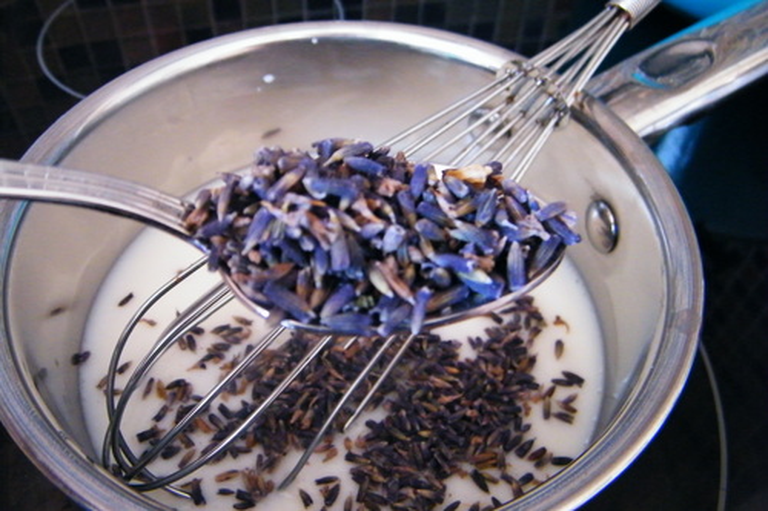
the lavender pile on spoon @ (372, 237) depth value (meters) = 0.19
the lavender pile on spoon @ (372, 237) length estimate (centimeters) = 7
